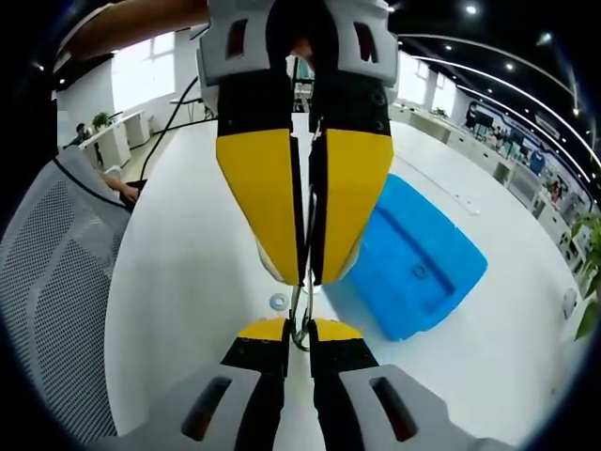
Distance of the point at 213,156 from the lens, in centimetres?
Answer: 36.9 cm.
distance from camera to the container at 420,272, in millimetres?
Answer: 183 mm.
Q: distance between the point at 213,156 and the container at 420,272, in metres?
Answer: 0.416 m.
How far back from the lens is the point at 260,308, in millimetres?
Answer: 151 mm.
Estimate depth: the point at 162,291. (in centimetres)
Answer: 14.7 cm.
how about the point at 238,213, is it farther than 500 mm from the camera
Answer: No.
